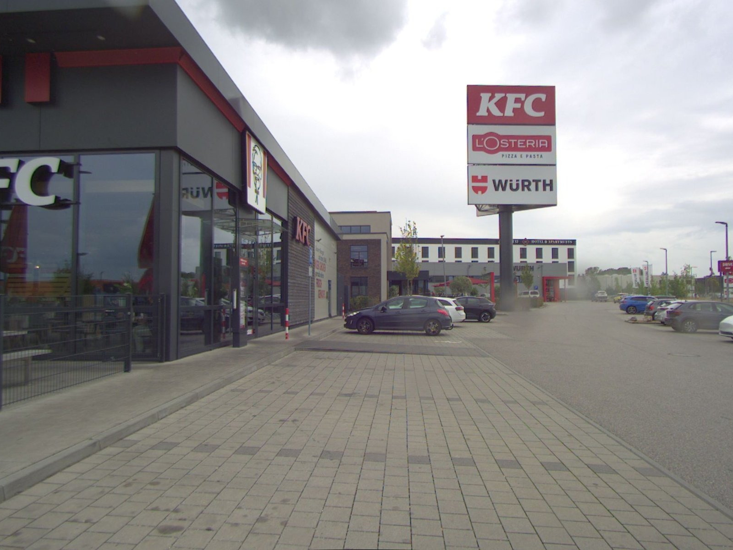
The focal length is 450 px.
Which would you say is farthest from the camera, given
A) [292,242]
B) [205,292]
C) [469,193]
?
[469,193]

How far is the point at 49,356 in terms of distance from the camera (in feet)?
29.2

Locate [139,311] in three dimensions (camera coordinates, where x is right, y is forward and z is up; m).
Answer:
(-4.31, 8.53, -0.66)

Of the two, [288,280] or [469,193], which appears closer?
[288,280]

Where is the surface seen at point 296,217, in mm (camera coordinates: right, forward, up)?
(-2915, 18649, 2269)

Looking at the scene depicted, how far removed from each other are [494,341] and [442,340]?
163 cm

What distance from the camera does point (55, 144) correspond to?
9037 mm

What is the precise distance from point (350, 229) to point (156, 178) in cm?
3394

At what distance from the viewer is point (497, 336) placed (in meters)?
15.8

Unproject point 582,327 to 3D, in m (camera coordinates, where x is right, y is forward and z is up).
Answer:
(9.83, 20.59, -2.32)

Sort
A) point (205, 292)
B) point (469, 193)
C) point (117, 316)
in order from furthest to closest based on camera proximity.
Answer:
1. point (469, 193)
2. point (205, 292)
3. point (117, 316)

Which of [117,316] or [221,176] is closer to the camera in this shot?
[117,316]

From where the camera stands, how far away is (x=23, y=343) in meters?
11.9

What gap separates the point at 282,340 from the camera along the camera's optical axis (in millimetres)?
12281

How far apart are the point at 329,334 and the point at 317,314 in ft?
30.8

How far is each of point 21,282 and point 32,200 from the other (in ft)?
20.5

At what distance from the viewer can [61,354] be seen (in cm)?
892

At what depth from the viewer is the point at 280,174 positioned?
55.2ft

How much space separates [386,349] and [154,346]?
5.39 m

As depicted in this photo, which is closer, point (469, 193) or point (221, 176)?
point (221, 176)

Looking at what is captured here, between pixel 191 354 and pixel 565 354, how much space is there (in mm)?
8790

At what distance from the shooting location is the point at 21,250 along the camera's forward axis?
13498 mm

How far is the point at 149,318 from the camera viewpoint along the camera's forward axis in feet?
28.8
